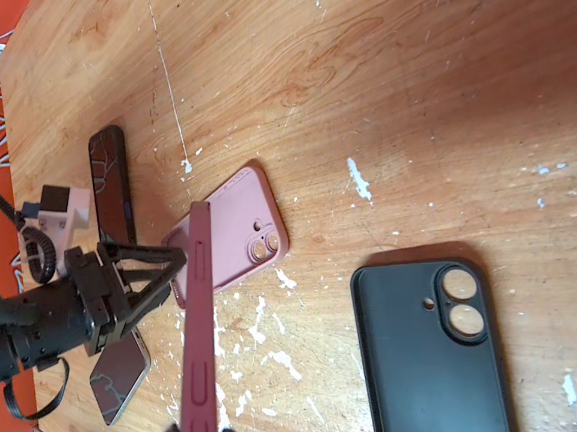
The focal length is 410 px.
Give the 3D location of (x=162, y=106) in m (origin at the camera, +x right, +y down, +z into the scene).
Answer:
(-0.131, -0.106, 0.399)

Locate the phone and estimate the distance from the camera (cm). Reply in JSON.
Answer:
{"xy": [197, 309], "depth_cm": 10.0}

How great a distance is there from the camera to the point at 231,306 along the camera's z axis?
1.156 feet

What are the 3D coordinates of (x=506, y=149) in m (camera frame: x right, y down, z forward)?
(0.103, -0.031, 0.229)

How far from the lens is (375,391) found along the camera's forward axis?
27.1 centimetres

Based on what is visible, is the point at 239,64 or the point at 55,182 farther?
the point at 55,182

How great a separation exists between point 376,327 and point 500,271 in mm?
73

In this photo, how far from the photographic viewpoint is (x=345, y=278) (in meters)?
0.284

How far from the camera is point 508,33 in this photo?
226 mm

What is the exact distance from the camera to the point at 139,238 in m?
0.438

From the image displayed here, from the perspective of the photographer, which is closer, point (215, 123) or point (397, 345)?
point (397, 345)

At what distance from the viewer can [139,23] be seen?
415mm

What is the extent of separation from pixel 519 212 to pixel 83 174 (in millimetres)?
496

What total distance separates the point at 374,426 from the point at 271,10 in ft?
0.908

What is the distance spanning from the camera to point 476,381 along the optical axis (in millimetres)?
237

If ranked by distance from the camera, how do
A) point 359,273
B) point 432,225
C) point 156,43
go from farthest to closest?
1. point 156,43
2. point 359,273
3. point 432,225

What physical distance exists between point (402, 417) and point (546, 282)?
0.106m

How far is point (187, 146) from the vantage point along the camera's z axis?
1.236 feet
